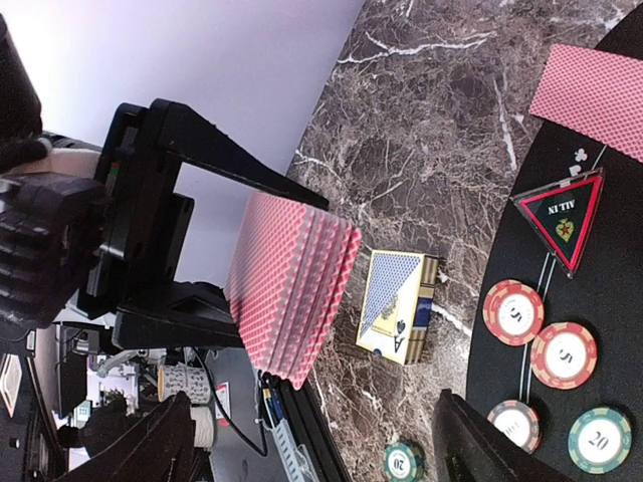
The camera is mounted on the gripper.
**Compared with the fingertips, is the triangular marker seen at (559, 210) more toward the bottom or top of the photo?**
The triangular marker seen at (559, 210) is nearer the top of the photo than the fingertips.

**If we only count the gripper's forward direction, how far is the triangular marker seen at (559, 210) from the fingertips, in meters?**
Looks like 0.107 m.

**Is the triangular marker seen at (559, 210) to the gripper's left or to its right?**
The triangular marker seen at (559, 210)? right.

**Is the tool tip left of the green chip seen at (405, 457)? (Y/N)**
Y

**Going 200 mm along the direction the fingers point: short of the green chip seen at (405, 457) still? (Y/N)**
N

